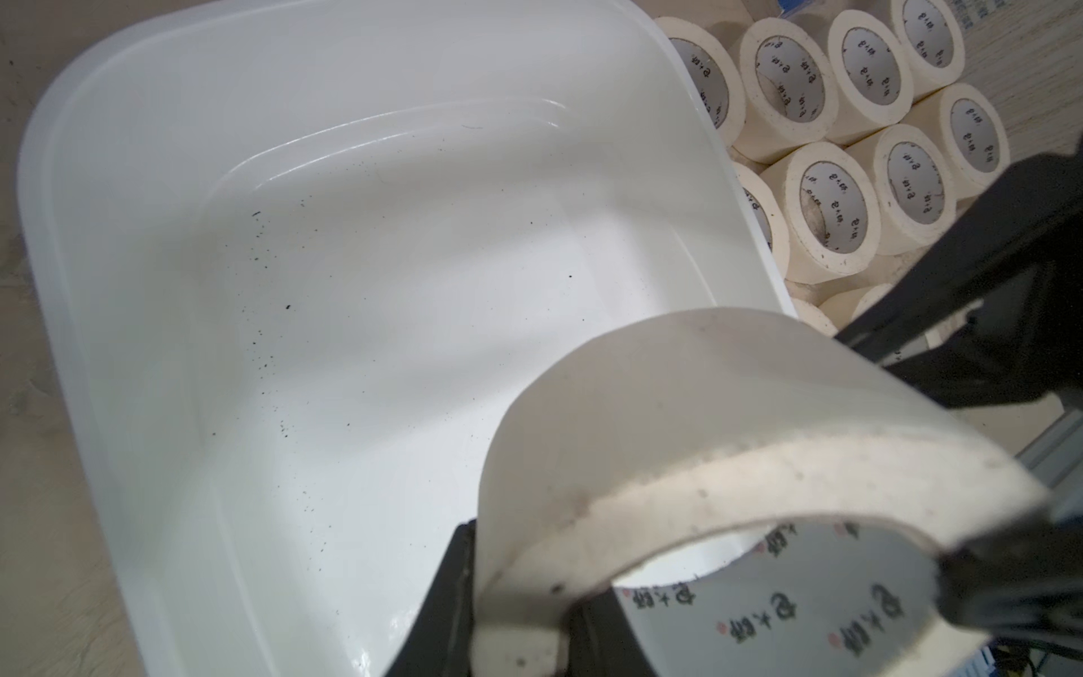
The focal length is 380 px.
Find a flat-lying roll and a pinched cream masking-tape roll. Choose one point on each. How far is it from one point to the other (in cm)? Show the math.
Flat-lying roll: at (773, 217), depth ≈ 31.4 cm
Pinched cream masking-tape roll: at (956, 118), depth ≈ 41.1 cm
Offset in the image plane ≈ 29.2 cm
Depth offset = 41.1 - 31.4 = 9.7 cm
Distance = sqrt(offset in the image plane^2 + depth offset^2) = sqrt(29.2^2 + 9.7^2) = 30.8 cm
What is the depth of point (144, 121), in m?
0.170
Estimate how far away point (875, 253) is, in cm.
34.7
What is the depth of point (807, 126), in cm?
34.2
